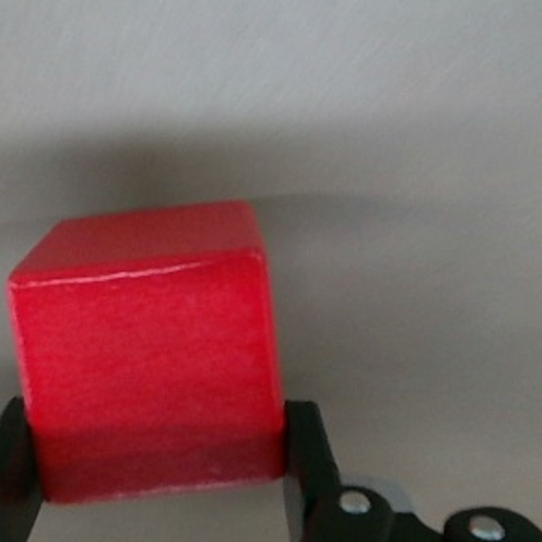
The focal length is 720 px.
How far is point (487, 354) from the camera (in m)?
0.193
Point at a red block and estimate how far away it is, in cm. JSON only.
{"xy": [141, 307], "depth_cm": 13.7}
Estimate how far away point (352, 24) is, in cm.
18.2
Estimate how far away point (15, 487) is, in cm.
13.3
